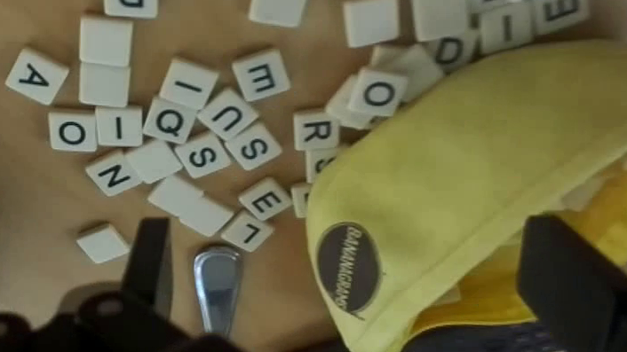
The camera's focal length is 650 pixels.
The banana pouch at (445,163) is at a depth of 25 cm.
The spot at pixel (274,14) is at a depth of 23 cm.
The spot at pixel (421,60) is at a depth of 25 cm.
The spot at pixel (189,14) is at a depth of 23 cm.
The spot at pixel (107,109) is at a depth of 25 cm.
The spot at pixel (114,214) is at a depth of 29 cm.
The estimated depth of the spot at pixel (307,343) from the camera is 36 cm.
